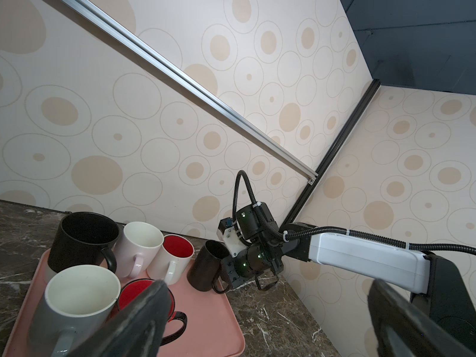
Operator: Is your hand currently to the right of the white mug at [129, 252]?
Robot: Yes.
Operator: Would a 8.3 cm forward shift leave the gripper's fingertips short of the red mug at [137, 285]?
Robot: Yes.
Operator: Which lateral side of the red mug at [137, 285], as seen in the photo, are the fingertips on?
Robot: Right.
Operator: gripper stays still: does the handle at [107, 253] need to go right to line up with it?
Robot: Yes.
